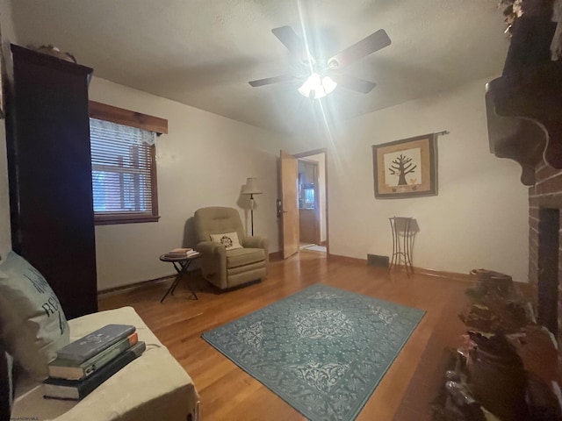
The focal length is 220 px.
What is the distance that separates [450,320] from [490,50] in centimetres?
257

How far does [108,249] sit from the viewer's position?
104 inches

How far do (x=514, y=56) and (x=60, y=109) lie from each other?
2417 mm

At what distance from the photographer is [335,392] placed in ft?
3.97

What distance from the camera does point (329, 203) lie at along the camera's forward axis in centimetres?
423

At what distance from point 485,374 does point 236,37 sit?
2755 millimetres

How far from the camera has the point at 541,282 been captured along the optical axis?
1.60m

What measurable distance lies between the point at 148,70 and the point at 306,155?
2896 mm

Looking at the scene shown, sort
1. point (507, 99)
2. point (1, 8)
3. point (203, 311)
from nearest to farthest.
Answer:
point (507, 99) → point (1, 8) → point (203, 311)

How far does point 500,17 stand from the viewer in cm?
174

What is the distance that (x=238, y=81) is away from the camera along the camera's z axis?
2.63 meters

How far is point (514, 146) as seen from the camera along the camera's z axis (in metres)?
1.59

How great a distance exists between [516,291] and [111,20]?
160 inches

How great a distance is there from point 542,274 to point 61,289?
130 inches

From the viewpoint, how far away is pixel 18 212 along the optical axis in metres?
1.31

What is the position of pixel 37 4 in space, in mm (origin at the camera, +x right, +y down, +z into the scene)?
(-1758, -1486, 1609)

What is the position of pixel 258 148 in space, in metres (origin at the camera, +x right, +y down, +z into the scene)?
(-0.42, -1.17, 4.23)

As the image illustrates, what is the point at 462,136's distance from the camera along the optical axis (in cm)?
286

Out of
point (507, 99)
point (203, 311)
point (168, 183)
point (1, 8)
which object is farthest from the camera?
point (168, 183)

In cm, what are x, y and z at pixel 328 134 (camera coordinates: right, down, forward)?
(89, -141, 414)

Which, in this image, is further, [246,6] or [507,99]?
[246,6]

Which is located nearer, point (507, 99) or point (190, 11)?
point (507, 99)

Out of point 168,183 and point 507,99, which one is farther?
point 168,183
